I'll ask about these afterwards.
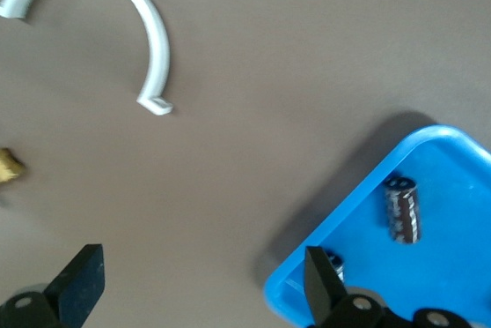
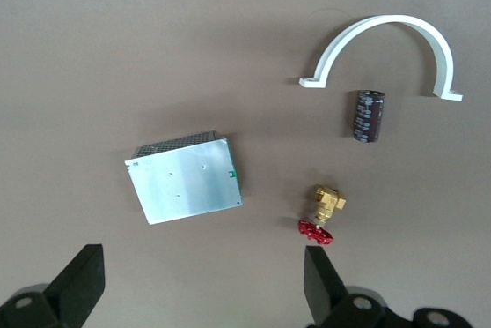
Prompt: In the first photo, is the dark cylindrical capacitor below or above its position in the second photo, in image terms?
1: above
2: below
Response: 2: below

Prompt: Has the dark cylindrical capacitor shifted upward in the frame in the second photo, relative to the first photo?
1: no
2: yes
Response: 2: yes

